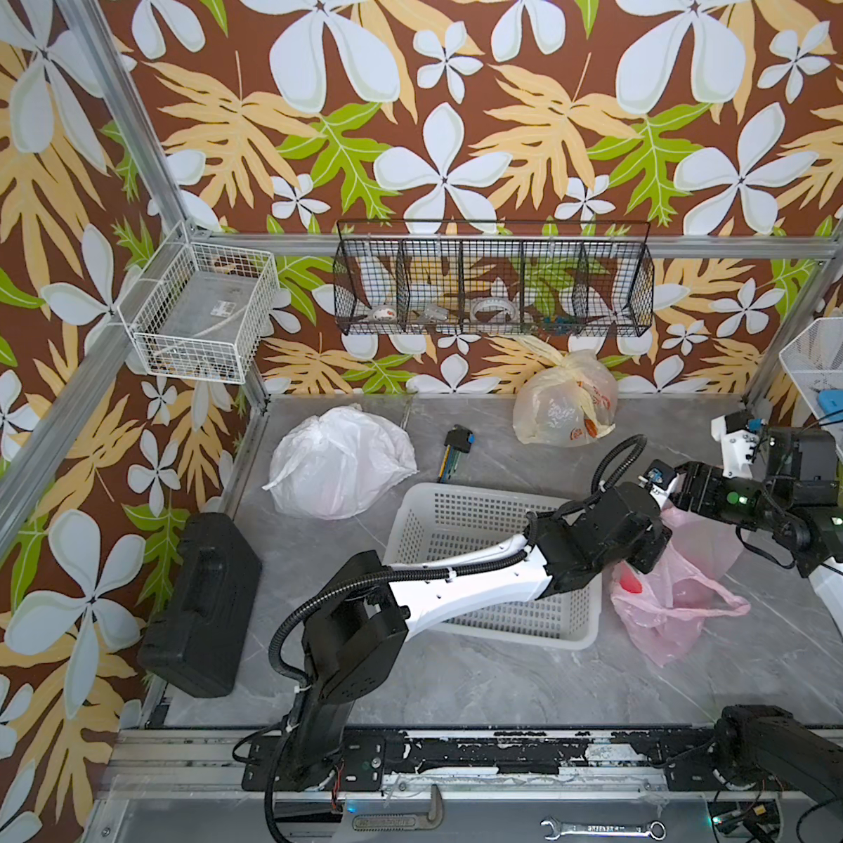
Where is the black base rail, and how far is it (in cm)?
(688, 756), 74.7 cm
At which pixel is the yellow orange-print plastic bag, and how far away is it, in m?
(570, 403), 1.068 m
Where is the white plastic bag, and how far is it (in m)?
(365, 458), 0.966 m
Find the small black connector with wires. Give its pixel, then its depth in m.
(458, 442), 1.124 m
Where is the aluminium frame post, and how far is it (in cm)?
(808, 310), 104.8 cm
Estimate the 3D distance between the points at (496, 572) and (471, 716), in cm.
40.0
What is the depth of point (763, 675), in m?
0.842
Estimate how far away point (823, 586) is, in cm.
50.2
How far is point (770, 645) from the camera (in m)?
0.873
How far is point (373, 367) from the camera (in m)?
1.203
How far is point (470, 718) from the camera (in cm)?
79.9
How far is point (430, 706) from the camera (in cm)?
80.9
